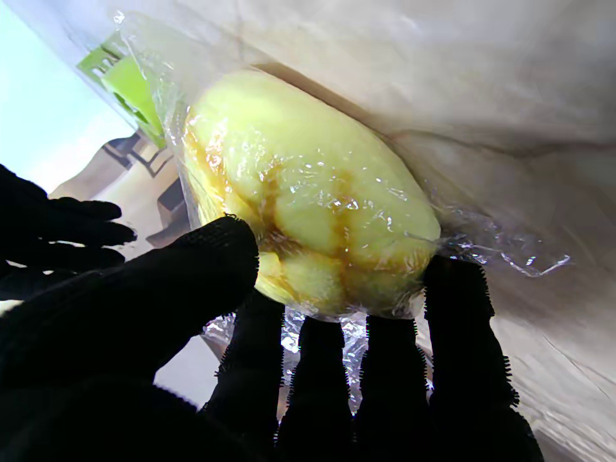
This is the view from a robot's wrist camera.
Input: Find the depth of the bread bag at (310, 193).
Output: 0.096 metres
Input: What is the Euclidean distance between the desk at (593, 95) and the bread bag at (310, 193)?
Output: 0.063 metres
Input: hey which is further back, the spot at (539, 217) or the desk at (593, 95)
Output: the spot at (539, 217)
Input: Report the depth value at the spot at (269, 318).
Output: 0.118 metres
Input: Under 0.05 metres from the camera, the spot at (373, 294)?
Output: no
Input: In three-dimensional space, how far apart are the spot at (269, 318) and the spot at (586, 399)?
Output: 0.141 metres
Input: Determine whether the spot at (586, 399) is positioned farther from the camera than the spot at (127, 185).
Output: no
